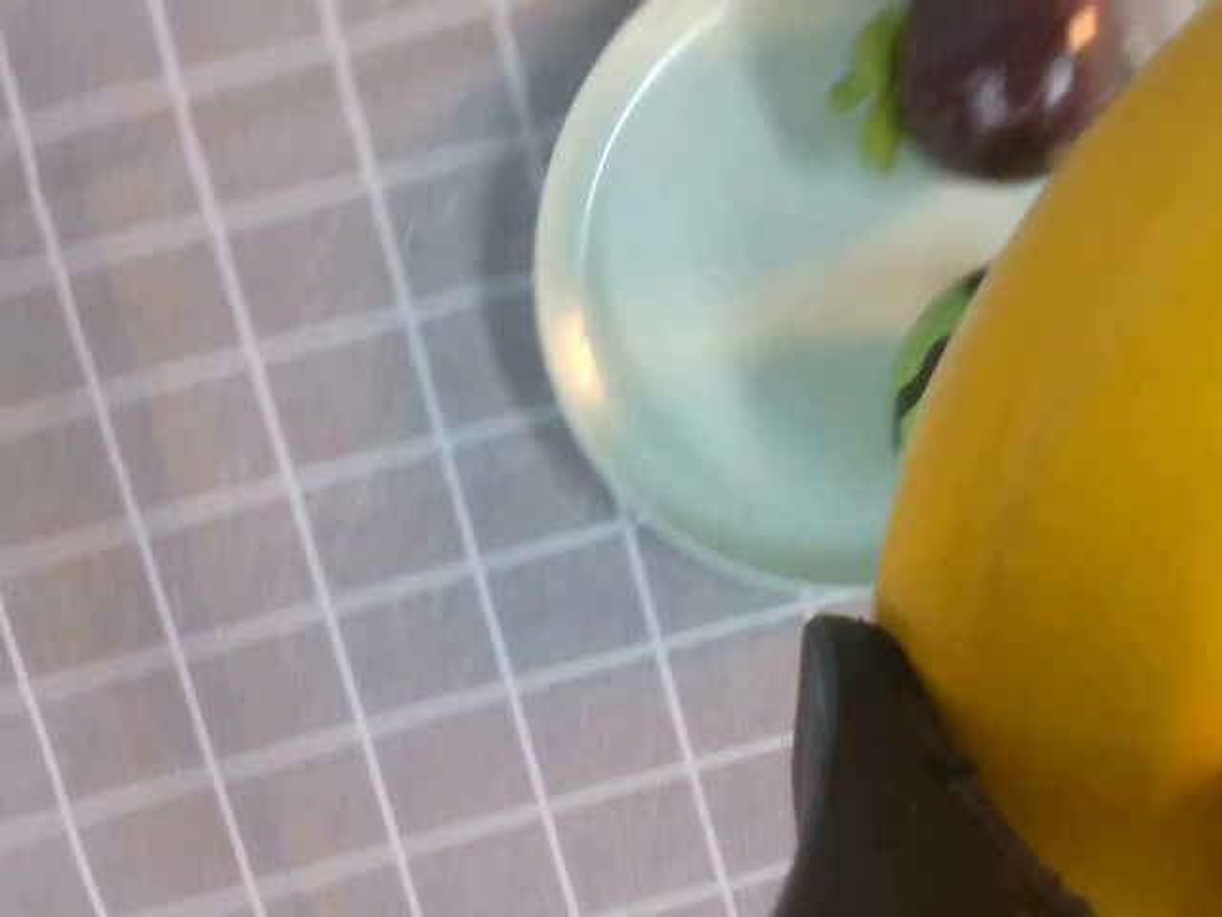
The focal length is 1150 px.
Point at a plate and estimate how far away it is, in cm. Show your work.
Position in the image: (732, 277)
Opposite edges: (548, 179), (904, 331)
Size in pixels = √((904 - 548)² + (331 - 179)²) = 387 px
Actual size ≈ 11.4 cm
Distance = focal length · actual size / size in pixels = 1150 · 11.4 / 387 = 33.9 cm
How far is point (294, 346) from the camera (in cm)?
35.8
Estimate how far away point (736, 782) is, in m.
0.369
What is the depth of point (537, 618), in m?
0.364
